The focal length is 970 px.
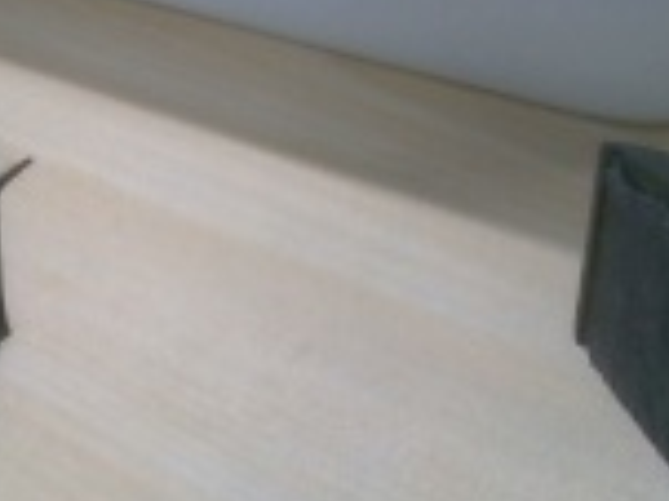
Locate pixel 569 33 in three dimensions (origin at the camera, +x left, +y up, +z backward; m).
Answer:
(-0.047, 0.044, -0.199)

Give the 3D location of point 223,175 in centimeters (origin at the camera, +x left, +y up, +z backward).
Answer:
(2.7, 1.8, -22.7)

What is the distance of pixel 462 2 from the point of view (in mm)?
203

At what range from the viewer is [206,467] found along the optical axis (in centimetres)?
19.4

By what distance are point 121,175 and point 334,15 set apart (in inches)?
2.53

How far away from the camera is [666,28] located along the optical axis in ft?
0.624

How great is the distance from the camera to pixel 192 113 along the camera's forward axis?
0.237 meters

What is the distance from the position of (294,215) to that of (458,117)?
0.143 ft

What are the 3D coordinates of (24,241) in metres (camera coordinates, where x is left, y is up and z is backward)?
(0.075, 0.002, -0.227)

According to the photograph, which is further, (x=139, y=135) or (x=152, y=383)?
(x=139, y=135)

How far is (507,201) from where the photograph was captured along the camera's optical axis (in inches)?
8.32

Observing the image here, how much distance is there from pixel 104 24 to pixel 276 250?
0.092m

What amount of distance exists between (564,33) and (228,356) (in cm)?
9.6

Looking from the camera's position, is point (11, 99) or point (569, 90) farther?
point (11, 99)

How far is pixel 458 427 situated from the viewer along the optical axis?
0.625 feet

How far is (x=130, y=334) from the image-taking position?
21.1cm

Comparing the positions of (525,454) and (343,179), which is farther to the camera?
(343,179)

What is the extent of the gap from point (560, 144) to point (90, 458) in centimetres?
12.0

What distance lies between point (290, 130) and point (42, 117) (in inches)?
2.70

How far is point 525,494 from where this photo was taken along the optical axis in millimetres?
183

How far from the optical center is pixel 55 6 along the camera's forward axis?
0.266m
